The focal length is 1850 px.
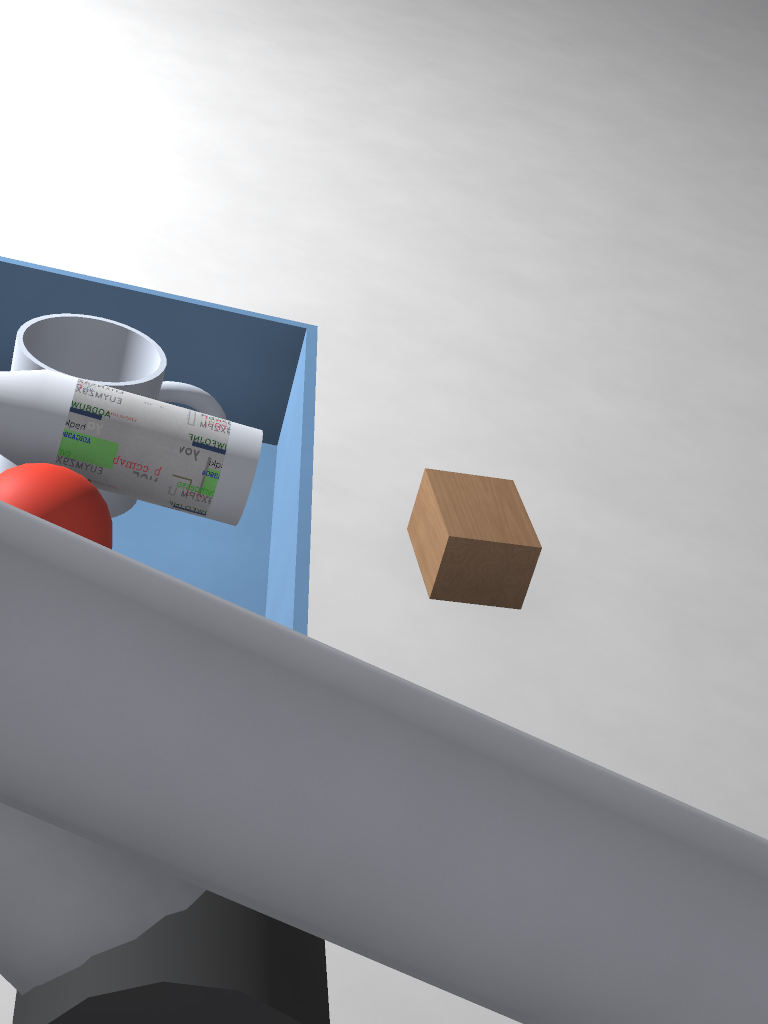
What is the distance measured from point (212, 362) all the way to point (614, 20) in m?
1.216

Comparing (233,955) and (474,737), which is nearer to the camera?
(474,737)

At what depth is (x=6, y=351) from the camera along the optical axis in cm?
97.8

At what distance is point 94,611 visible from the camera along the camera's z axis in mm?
399

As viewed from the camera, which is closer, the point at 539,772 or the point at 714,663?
the point at 539,772

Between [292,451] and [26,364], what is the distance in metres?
0.134

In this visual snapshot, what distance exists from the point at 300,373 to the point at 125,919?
0.537 metres

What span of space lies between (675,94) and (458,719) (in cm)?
152.6

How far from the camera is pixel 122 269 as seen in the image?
3.817 ft

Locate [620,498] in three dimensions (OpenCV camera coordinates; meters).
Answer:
(0.136, -0.008, 1.063)

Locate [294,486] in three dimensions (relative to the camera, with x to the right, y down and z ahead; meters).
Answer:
(-0.041, -0.012, 0.853)

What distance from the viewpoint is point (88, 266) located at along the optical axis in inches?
45.46

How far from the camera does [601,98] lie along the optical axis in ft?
5.805

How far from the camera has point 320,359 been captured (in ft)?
3.683

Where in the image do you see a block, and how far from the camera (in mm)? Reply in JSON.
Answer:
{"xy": [473, 539], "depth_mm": 904}

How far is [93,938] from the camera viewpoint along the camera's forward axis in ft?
1.451

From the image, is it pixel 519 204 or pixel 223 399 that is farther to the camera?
pixel 519 204

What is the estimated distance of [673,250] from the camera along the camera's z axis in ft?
4.754
